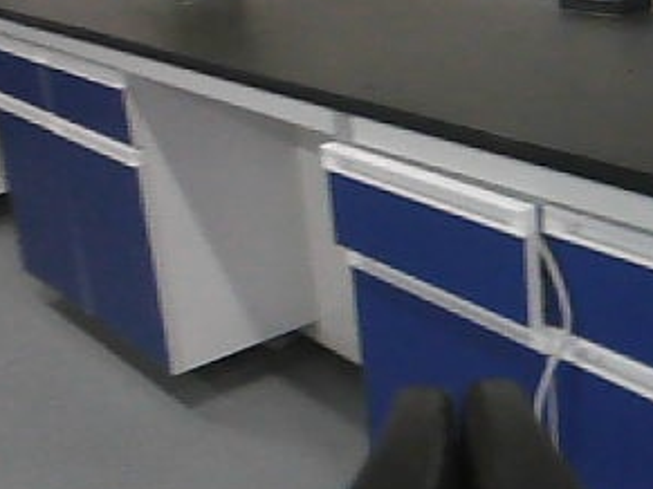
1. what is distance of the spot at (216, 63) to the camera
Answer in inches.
63in
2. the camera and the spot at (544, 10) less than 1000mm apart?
No
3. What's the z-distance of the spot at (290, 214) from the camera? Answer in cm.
218cm
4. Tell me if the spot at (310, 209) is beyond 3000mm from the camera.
No
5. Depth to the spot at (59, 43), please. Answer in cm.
207cm
